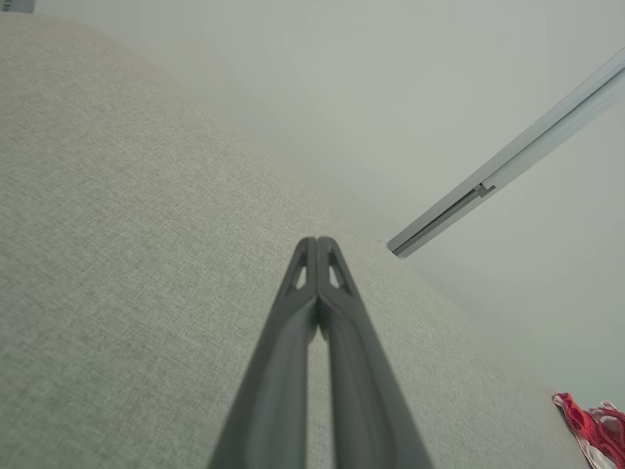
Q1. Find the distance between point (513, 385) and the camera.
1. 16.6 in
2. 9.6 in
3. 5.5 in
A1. 1. 16.6 in

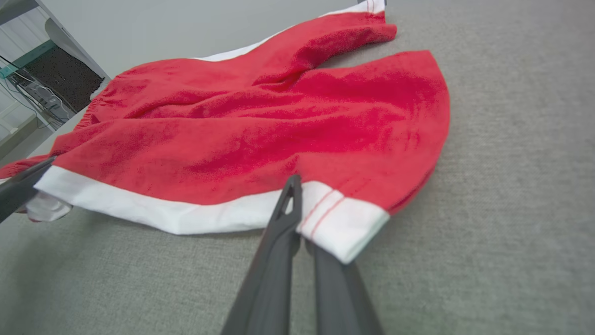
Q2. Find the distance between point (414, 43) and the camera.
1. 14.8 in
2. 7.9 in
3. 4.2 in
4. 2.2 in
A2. 2. 7.9 in

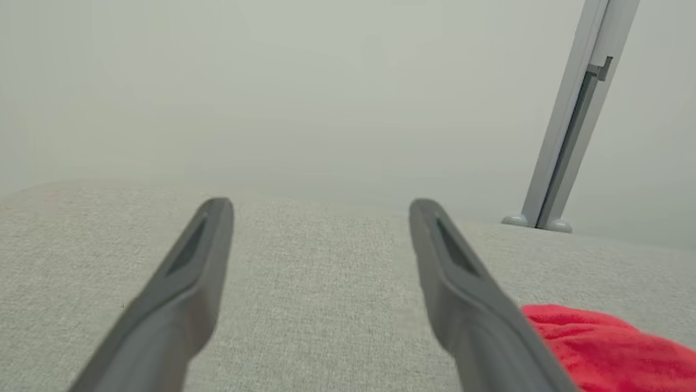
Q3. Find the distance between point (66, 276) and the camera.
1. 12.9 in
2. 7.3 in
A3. 1. 12.9 in

